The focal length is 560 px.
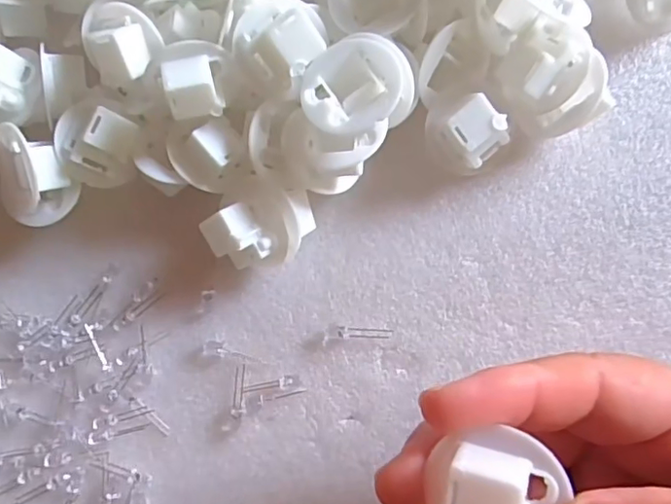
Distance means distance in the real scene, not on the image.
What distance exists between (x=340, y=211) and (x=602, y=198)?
96mm

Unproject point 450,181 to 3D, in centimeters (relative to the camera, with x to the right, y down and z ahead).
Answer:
(4.3, -2.7, 21.2)

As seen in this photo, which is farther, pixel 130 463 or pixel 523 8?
pixel 130 463

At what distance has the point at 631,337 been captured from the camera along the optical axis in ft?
0.658

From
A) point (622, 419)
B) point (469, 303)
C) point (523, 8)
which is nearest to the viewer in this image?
point (622, 419)

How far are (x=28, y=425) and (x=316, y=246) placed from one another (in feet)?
0.446

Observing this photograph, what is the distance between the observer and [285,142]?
0.197m

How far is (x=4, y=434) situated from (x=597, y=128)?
0.260m

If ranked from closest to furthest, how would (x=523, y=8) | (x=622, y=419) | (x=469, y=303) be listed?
(x=622, y=419) → (x=523, y=8) → (x=469, y=303)

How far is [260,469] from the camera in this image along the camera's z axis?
0.215 m

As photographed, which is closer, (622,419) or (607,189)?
(622,419)

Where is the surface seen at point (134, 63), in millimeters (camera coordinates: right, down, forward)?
(-69, -65, 195)

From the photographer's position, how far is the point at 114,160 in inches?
8.25

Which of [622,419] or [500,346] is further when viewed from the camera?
[500,346]

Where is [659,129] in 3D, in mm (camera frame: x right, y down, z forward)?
(118, -44, 206)

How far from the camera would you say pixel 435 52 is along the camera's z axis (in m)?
0.194

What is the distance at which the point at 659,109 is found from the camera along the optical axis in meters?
0.206

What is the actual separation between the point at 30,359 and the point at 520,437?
19.2 centimetres

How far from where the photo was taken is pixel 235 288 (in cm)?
22.1

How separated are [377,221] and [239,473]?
11.0 cm

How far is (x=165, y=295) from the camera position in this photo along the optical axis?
225 mm

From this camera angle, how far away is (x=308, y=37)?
184mm

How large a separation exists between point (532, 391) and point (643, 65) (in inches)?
5.65
